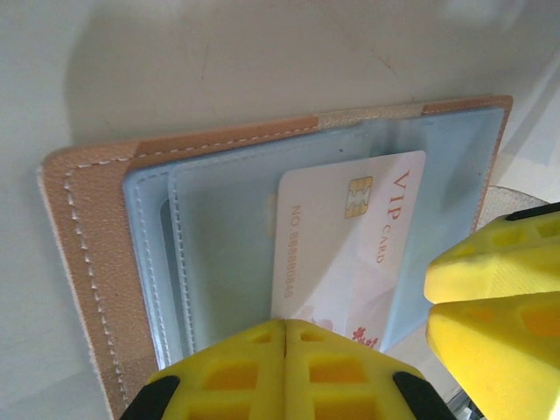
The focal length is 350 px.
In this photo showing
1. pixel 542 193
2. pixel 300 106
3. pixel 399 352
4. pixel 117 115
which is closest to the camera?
pixel 117 115

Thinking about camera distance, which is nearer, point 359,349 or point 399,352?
point 359,349

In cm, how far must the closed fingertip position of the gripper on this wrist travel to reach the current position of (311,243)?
2.6

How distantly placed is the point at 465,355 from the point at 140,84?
10.0 cm

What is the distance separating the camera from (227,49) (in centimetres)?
6.7

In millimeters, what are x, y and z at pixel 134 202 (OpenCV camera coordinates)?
(-27, -1, 63)

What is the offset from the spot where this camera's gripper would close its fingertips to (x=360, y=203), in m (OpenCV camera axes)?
(0.022, -0.037, 0.007)

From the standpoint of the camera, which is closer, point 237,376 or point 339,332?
point 237,376

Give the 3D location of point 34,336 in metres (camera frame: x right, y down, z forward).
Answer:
(-0.048, 0.025, 0.066)

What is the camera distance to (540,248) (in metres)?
0.103

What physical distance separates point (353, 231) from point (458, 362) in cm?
4.5

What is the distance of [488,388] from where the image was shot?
3.38 inches

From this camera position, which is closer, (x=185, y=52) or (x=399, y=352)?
(x=185, y=52)

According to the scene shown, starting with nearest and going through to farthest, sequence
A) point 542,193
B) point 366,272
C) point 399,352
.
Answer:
point 366,272 < point 399,352 < point 542,193

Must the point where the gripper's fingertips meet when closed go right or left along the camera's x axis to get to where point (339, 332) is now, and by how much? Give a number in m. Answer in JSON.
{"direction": "right", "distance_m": 0.019}

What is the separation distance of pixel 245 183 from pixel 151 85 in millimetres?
27

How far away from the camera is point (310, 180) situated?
86mm

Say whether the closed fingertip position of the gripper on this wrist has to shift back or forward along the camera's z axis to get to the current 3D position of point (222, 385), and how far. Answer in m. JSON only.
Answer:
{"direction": "back", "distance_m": 0.022}

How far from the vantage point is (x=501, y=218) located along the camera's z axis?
12.8cm

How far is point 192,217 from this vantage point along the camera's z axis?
0.071 meters

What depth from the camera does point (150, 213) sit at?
6.5cm

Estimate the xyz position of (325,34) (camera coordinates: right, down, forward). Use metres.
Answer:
(0.011, -0.040, 0.079)

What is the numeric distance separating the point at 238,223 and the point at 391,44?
0.064 m

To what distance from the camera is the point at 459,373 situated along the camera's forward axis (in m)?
0.093

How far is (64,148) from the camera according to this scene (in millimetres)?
57

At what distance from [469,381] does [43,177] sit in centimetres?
10.9
